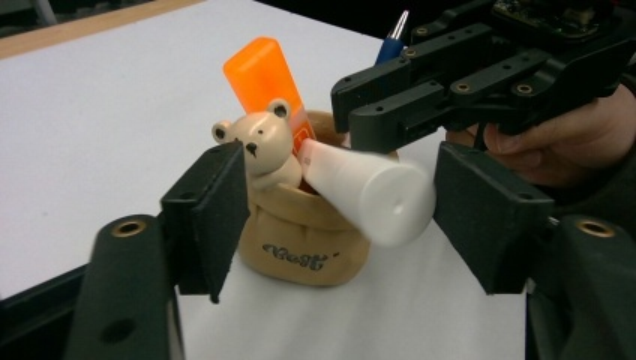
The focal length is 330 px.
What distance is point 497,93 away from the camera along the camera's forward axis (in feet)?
0.442

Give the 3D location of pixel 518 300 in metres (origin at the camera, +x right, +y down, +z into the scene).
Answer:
(0.125, 0.076, 0.200)

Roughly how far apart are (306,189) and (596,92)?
138 mm

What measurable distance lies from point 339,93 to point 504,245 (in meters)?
0.090

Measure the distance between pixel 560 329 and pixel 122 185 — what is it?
0.821ft

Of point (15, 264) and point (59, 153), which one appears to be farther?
point (59, 153)

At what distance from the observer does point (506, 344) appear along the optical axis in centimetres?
18.0

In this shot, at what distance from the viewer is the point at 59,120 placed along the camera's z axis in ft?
0.887

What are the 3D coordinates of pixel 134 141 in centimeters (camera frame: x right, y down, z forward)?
(-14.8, -3.0, 26.3)

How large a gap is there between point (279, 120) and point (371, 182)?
5.7 cm

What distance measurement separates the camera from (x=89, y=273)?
6.1 centimetres

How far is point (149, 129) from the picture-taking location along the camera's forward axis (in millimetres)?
277

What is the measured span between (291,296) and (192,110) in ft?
0.673

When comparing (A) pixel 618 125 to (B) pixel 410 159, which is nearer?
(A) pixel 618 125

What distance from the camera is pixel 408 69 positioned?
5.88 inches

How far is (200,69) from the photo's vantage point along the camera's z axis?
36.1 cm

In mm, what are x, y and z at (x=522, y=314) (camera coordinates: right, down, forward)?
(124, 81, 194)

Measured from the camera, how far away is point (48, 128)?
0.859 ft

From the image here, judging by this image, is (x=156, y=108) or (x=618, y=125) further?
(x=156, y=108)

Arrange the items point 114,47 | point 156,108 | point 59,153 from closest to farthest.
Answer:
point 59,153, point 156,108, point 114,47

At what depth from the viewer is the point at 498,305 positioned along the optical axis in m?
0.197

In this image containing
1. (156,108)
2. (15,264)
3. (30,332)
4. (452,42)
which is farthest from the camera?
(156,108)

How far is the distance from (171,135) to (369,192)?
0.233 metres
